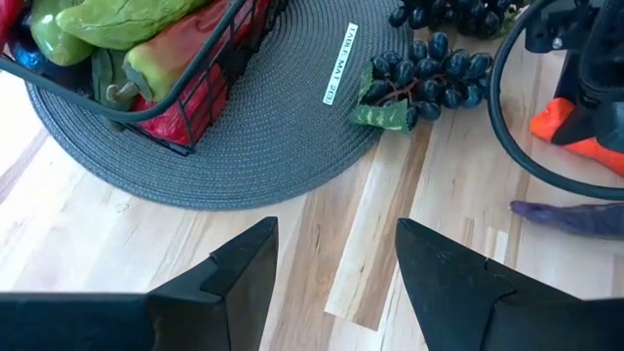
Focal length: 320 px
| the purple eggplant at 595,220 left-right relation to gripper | right |
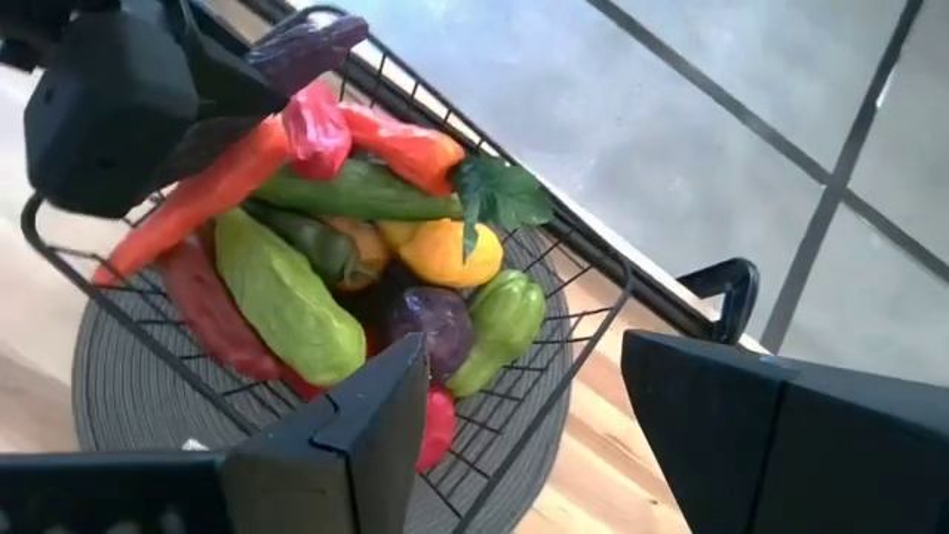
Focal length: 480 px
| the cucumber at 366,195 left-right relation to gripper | left |
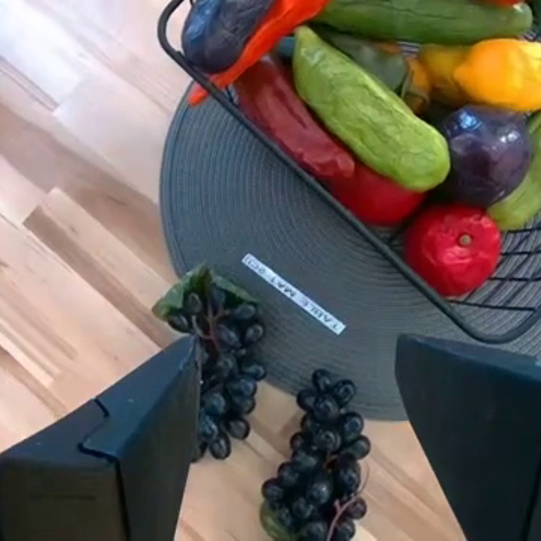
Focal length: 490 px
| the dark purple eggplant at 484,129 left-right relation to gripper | right |
